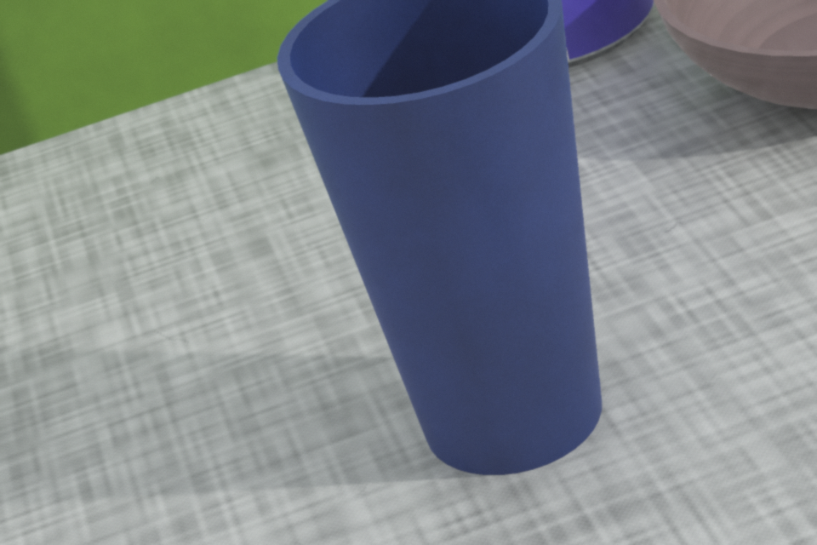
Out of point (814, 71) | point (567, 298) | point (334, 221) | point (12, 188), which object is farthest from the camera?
point (12, 188)

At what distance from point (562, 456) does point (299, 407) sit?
80 millimetres

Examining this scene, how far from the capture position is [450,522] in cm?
49.0

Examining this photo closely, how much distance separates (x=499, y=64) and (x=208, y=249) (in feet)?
0.675

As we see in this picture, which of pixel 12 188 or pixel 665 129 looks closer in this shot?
pixel 665 129

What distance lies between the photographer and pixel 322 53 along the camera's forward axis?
47.8cm

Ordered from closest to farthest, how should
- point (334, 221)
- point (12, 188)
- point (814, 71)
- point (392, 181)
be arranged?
1. point (392, 181)
2. point (814, 71)
3. point (334, 221)
4. point (12, 188)

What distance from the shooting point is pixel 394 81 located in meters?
0.493

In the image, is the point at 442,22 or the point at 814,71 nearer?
the point at 442,22

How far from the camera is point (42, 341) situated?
23.55 inches

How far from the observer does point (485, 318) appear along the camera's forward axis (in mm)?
468

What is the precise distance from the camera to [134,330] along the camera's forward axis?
59.2 centimetres

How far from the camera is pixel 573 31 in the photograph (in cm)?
65.4

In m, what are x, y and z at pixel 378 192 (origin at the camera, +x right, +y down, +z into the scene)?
(-0.007, -0.018, 0.450)

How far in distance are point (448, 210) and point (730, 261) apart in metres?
0.132

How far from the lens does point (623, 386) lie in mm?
519

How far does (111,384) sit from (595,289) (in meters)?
0.139

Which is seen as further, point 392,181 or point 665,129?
point 665,129

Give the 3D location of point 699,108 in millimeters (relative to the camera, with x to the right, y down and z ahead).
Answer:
(90, -51, 625)

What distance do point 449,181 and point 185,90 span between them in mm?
508

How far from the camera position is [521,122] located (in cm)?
44.3

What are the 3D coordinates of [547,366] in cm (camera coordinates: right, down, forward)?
(3.3, 2.2, 48.2)
